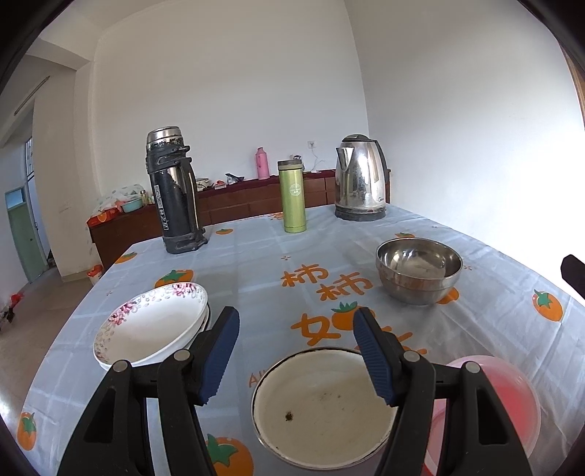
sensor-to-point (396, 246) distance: 0.32 m
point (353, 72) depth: 2.14 m
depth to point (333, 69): 2.10 m
